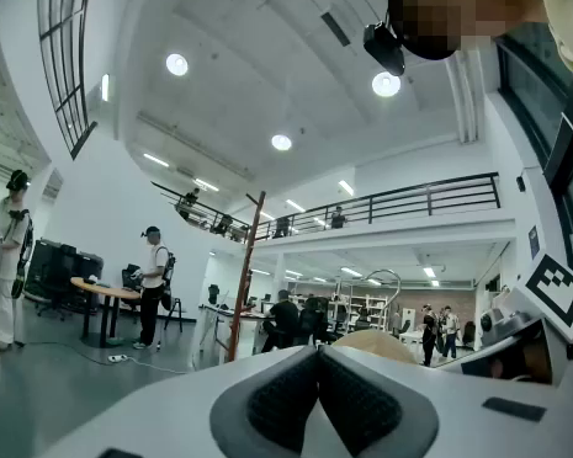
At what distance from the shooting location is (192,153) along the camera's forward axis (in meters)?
7.961

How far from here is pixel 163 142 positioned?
748.2cm

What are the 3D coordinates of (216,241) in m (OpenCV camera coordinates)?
(-2.796, 0.471, 7.373)

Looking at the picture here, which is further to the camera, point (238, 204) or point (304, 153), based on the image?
point (238, 204)

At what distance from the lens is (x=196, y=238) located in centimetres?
513.3

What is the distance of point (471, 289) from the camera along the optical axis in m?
5.022

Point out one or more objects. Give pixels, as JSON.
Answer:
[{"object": "stand", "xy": [247, 277]}]

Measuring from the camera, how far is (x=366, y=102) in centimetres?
435.6

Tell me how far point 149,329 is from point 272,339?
6.343 ft

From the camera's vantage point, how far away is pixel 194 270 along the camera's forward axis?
4.840 metres

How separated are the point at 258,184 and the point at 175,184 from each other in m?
4.439

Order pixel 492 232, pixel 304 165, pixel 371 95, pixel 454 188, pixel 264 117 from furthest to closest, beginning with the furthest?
pixel 304 165
pixel 264 117
pixel 371 95
pixel 454 188
pixel 492 232

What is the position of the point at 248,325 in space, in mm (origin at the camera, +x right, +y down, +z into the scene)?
(-1128, 2639, 4773)

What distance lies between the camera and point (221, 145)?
288.12 inches

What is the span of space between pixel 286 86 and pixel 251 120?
171.8 centimetres

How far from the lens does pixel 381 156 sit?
182.92 inches

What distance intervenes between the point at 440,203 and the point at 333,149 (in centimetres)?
403.5
